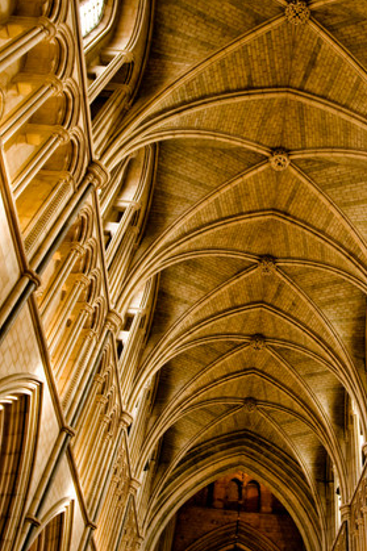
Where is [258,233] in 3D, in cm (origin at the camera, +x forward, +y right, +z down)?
(2032, 227, -129)

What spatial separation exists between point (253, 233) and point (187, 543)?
19.5m

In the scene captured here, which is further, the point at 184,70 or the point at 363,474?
the point at 363,474

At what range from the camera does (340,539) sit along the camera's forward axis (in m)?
22.8

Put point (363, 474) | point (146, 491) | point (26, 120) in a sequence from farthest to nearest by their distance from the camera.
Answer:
point (146, 491) → point (363, 474) → point (26, 120)

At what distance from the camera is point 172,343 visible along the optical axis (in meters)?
21.6

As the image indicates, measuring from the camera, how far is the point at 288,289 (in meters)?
21.8

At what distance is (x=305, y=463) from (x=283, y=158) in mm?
14668

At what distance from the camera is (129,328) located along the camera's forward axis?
1951 cm

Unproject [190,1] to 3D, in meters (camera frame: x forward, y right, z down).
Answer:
(14.61, 0.13, -6.06)

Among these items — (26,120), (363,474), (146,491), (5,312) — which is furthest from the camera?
(146,491)

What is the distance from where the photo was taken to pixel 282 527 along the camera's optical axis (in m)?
33.8

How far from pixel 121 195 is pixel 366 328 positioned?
29.4ft

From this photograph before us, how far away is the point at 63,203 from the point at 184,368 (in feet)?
46.1

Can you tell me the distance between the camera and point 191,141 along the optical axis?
1795cm

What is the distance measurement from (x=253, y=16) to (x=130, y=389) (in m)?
10.9

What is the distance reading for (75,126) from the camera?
11.9m

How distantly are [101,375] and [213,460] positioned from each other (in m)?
14.0

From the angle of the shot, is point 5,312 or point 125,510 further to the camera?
point 125,510

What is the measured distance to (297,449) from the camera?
27.6m

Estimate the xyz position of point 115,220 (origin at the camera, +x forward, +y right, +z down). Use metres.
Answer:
(16.90, -1.63, -1.39)

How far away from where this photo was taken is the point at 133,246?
18.0 metres

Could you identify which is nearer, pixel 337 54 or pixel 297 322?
pixel 337 54
